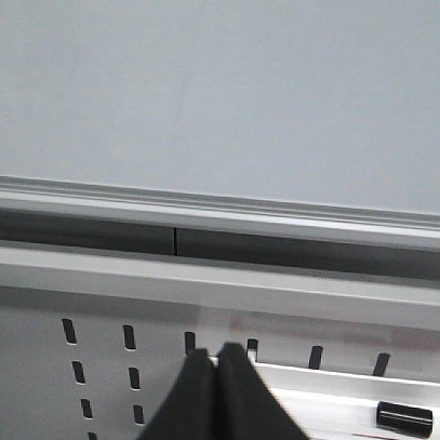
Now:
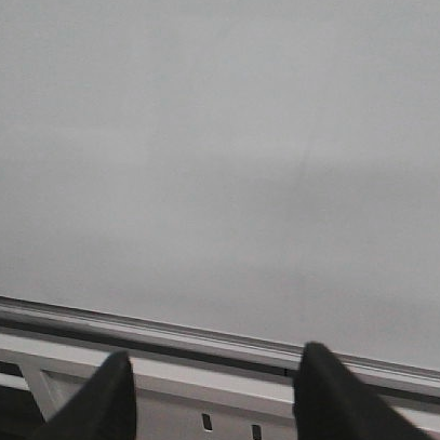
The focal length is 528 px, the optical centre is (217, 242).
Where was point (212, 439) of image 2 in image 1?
[77, 356]
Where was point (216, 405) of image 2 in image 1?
[79, 301]
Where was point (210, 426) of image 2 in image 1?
[73, 336]
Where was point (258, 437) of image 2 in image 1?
[132, 343]
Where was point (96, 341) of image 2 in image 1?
out of view
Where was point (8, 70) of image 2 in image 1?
out of view
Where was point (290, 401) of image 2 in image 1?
[164, 281]
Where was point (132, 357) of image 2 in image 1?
out of view
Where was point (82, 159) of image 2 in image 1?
out of view
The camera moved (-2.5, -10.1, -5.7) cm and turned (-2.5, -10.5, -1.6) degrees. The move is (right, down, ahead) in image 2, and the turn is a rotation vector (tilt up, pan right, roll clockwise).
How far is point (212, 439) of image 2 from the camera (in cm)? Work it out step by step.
Same point in image 1: (77, 356)
Lens distortion: small
With the camera's turn undone = (77, 356) rotated by (2.5, 10.5, 1.6) degrees = (175, 326)
Shift in y = 326 - 439 = -113 px
Pixels from centre = 326 - 242 = 84 px
Depth = (focal length * move down - pixels from centre * move ahead) / shift = (528 * (-10.1) - 84 * (-5.7)) / (-113) = (-5332.8 - (-478.8)) / (-113) = -4854 / (-113) = 43.0 cm
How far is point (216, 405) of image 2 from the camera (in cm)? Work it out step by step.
Same point in image 1: (79, 301)
Lens distortion: small
With the camera's turn undone = (79, 301) rotated by (2.5, 10.5, 1.6) degrees = (178, 274)
Shift in y = 274 - 405 = -131 px
Pixels from centre = 274 - 242 = 32 px
Depth = (focal length * move down - pixels from centre * move ahead) / shift = (528 * (-10.1) - 32 * (-5.7)) / (-131) = (-5332.8 - (-182.4)) / (-131) = -5150.4 / (-131) = 39.3 cm
